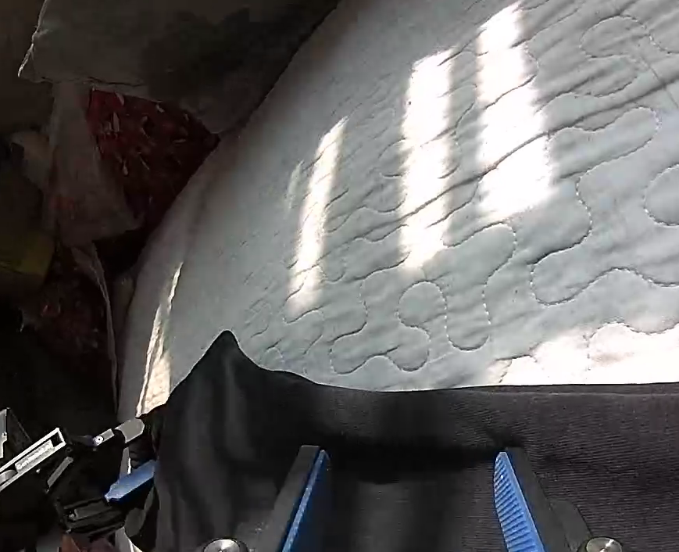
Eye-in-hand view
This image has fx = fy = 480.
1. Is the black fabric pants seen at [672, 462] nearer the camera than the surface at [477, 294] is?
Yes.
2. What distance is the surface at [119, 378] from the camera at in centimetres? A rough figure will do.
76
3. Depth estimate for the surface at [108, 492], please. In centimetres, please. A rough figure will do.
35
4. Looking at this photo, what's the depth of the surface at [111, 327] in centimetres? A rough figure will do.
76
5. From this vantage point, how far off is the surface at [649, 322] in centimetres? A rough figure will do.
10
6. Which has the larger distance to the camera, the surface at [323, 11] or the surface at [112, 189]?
surface at [112, 189]
